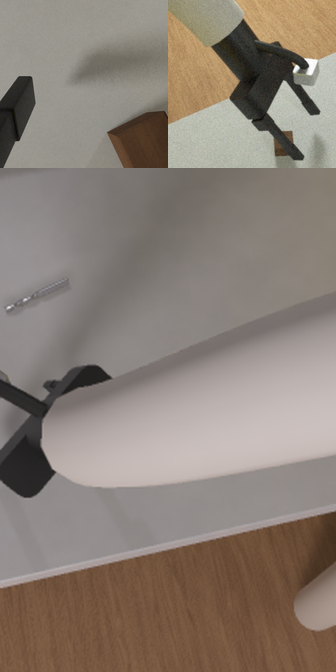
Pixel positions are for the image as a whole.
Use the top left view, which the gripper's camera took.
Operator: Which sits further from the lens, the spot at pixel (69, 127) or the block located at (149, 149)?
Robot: the spot at pixel (69, 127)
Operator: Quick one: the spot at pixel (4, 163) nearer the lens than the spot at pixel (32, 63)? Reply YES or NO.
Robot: YES
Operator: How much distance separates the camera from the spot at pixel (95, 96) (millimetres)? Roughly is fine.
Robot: 165 mm
